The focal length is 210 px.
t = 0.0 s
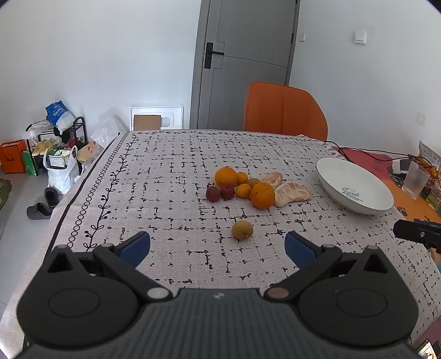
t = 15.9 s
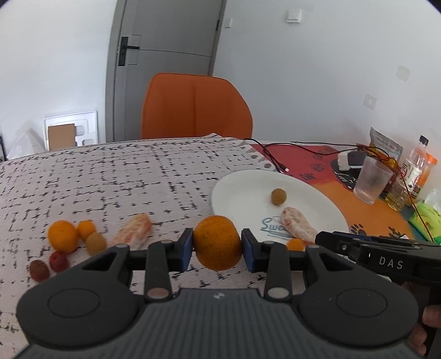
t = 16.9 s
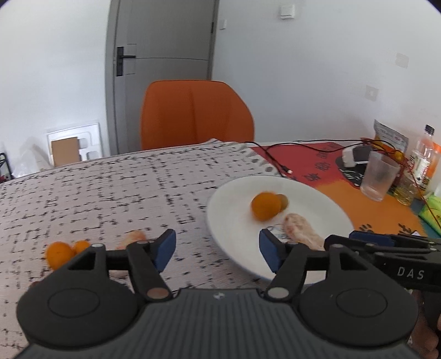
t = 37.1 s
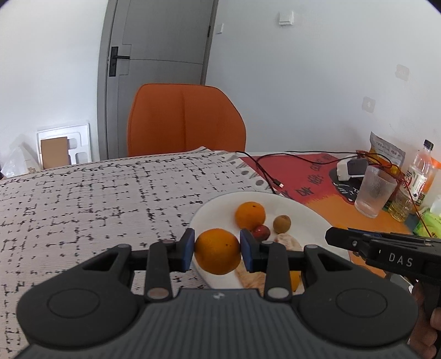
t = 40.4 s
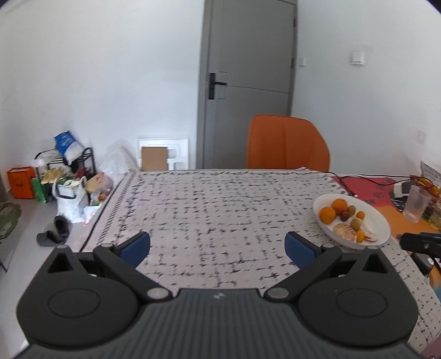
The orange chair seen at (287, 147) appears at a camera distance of 0.960 m.
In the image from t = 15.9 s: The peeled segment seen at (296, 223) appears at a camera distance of 0.263 m.
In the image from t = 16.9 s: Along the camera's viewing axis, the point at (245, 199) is 0.309 m out.
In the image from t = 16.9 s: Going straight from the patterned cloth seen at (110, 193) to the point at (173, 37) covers 1.528 m.
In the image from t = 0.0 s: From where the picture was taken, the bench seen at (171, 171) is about 0.385 m away.
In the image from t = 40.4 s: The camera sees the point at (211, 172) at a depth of 0.641 m.
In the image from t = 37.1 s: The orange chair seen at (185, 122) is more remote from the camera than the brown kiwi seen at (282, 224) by 0.469 m.
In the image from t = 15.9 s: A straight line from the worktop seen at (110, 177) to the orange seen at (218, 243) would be 0.268 m long.
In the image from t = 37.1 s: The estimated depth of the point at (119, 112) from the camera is 1.376 m.
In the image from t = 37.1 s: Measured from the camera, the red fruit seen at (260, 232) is 0.254 m away.
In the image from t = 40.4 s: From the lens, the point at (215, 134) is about 1.802 m away.
